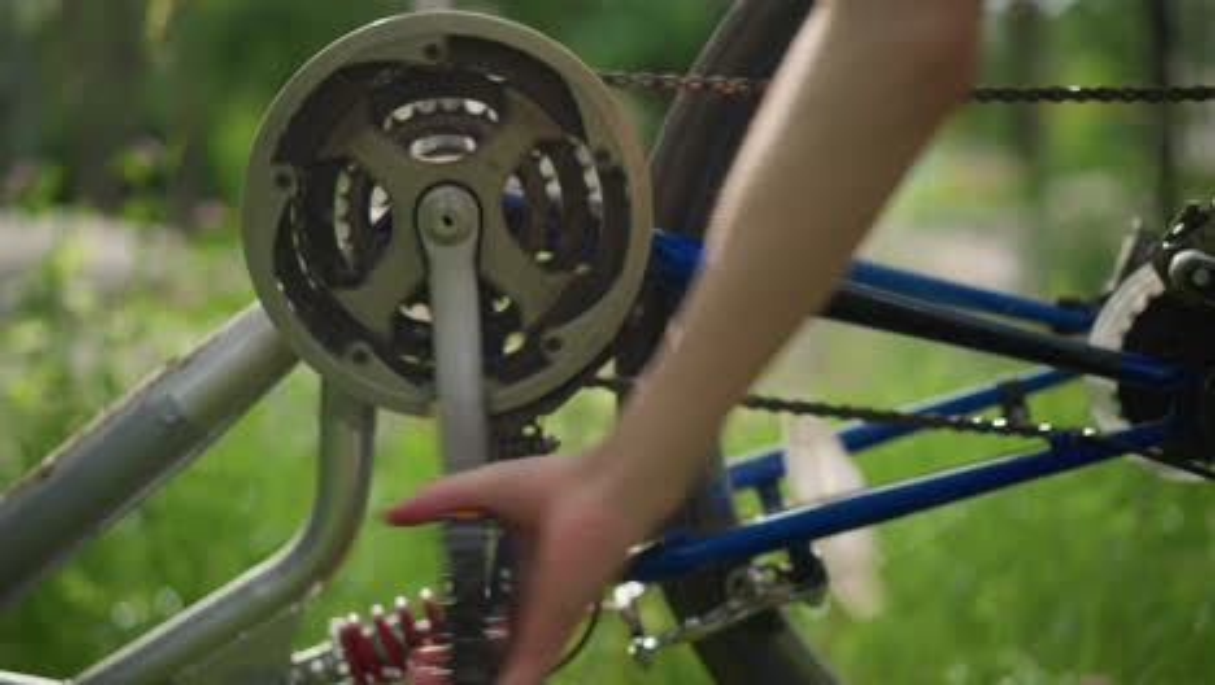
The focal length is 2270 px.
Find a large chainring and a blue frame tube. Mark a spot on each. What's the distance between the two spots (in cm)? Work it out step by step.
Large chainring: pixel (421, 144), depth ≈ 105.7 cm
Blue frame tube: pixel (881, 504), depth ≈ 115.4 cm
Offset across the image ≈ 28.5 cm
Depth offset = 115.4 - 105.7 = 9.7 cm
Straight-line distance = √(offset across the image² + depth offset²) = √(28.5² + 9.7²) = 30.1 cm
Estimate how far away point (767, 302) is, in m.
0.833
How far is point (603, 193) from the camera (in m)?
1.036
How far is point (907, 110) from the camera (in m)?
0.825
